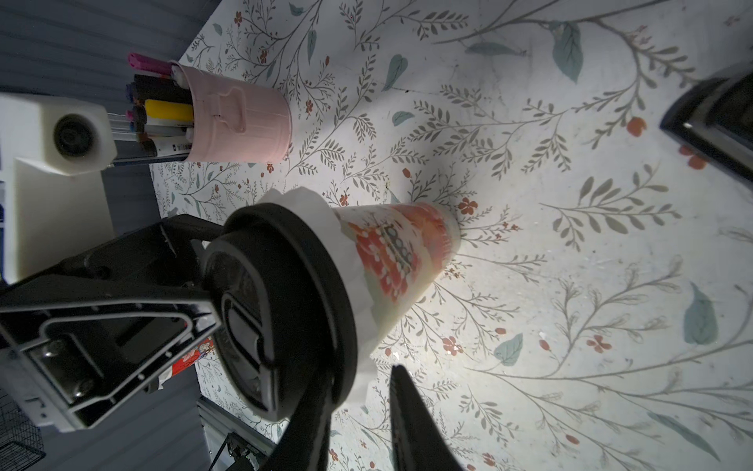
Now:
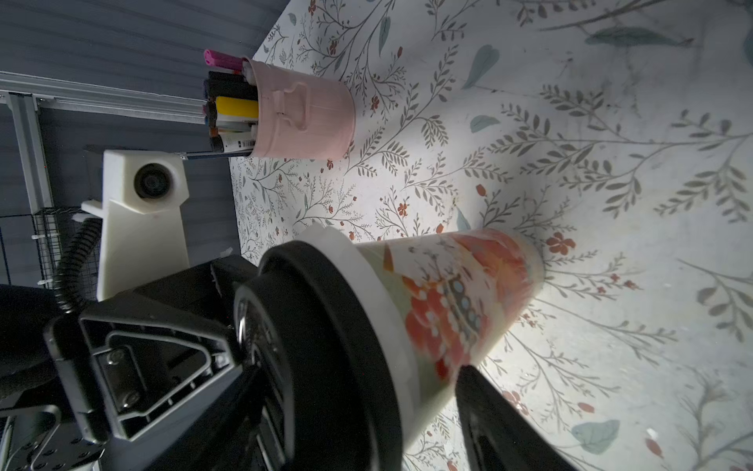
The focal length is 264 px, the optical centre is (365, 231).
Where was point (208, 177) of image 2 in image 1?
[127, 198]
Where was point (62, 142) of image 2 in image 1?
out of view
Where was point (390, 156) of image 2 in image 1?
[328, 153]
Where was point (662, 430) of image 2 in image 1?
[547, 330]
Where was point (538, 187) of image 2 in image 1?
[447, 164]
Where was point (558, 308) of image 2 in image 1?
[472, 257]
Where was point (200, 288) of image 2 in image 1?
moved
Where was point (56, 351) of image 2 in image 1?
moved
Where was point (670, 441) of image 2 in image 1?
[553, 336]
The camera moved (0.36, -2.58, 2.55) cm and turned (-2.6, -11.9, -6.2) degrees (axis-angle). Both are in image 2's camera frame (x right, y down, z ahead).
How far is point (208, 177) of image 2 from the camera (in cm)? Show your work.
Same point in image 1: (127, 198)
Lens distortion: small
Without the rotation = (127, 198) rotated by (2.6, 11.9, 6.2) degrees = (215, 172)
Disparity in x = 215 − 208 = 7 px, too small to triangulate
Estimated depth ≈ 75.2 cm
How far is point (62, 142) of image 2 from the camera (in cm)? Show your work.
Same point in image 1: out of view, so can't triangulate
Estimated depth ≈ 57.0 cm
